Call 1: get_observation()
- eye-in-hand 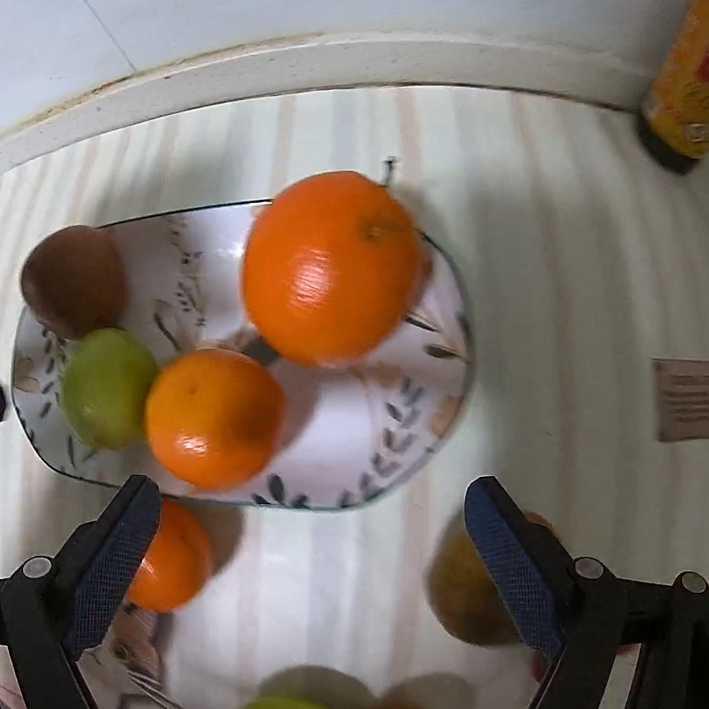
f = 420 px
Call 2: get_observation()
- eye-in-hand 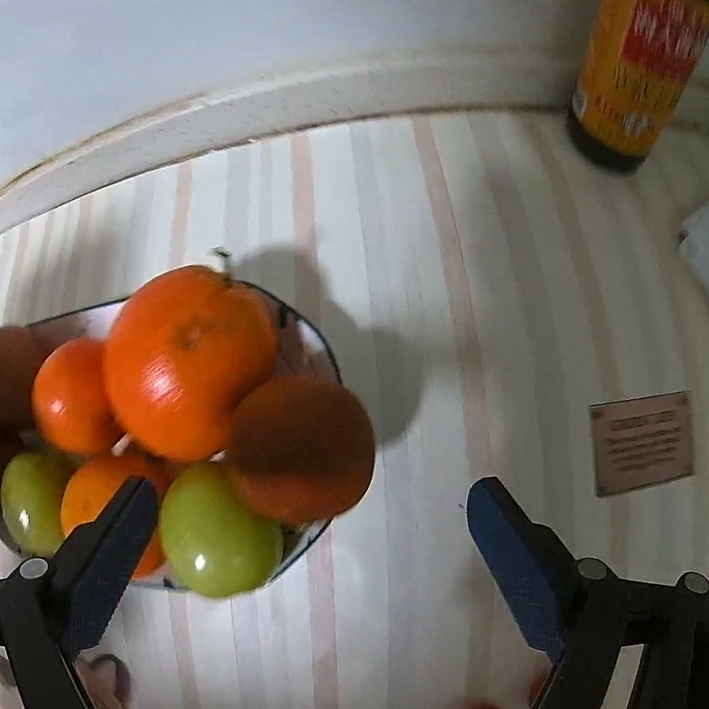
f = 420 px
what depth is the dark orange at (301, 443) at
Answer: ~0.133 meters.
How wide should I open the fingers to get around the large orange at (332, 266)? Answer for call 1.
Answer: ~0.079 meters.
